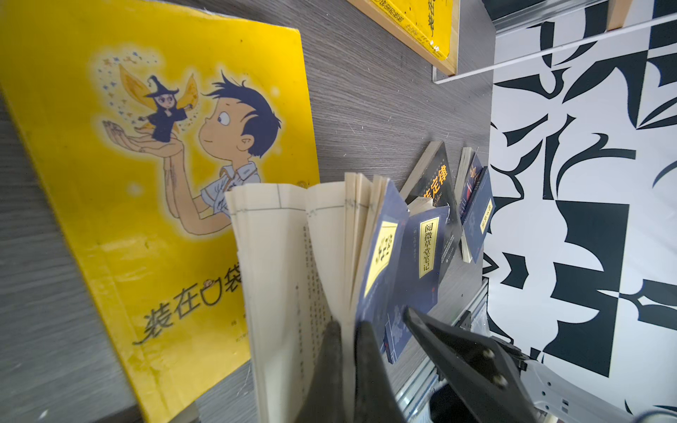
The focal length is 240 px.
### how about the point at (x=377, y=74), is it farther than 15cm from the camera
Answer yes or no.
Yes.

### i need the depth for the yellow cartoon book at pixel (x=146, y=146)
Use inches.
4.9in.

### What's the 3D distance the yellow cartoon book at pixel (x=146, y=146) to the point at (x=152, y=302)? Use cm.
7.9cm.

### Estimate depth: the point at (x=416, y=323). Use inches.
5.8in.

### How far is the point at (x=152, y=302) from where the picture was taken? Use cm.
13.0cm.

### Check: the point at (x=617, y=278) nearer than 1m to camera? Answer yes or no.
Yes.

